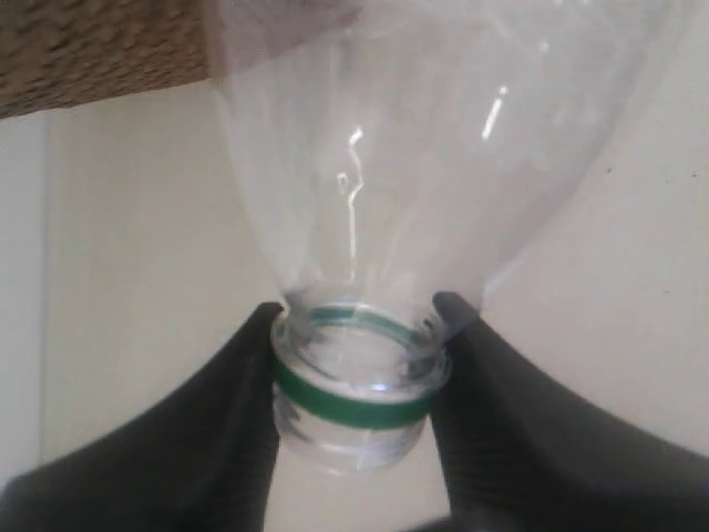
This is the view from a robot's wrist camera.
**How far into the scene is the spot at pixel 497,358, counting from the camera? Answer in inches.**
The z-distance from the camera to the spot at pixel 497,358 is 3.8 in.

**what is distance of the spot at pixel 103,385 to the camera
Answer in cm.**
The camera is separated from the spot at pixel 103,385 by 49.7 cm.

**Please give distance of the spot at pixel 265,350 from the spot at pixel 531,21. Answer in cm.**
The distance of the spot at pixel 265,350 from the spot at pixel 531,21 is about 25.2 cm.

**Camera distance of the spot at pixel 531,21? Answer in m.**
The spot at pixel 531,21 sits 0.287 m from the camera.

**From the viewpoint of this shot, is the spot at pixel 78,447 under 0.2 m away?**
nope

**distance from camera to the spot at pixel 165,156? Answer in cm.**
The spot at pixel 165,156 lies at roughly 40.5 cm from the camera.

